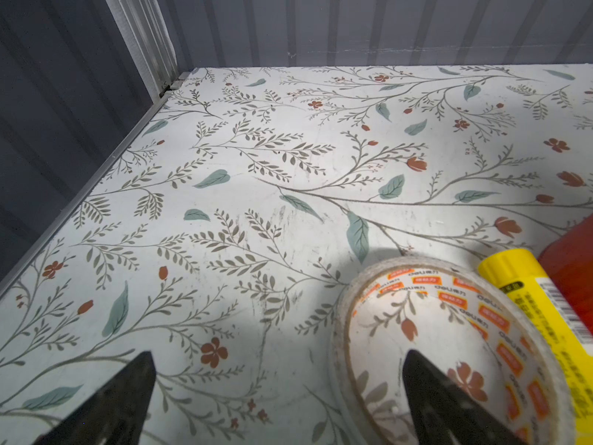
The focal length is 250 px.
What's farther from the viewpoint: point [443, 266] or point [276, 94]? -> Point [276, 94].
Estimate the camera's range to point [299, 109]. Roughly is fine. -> About 11 inches.
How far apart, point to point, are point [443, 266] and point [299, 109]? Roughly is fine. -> About 8 inches.
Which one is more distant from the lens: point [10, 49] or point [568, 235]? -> Point [10, 49].
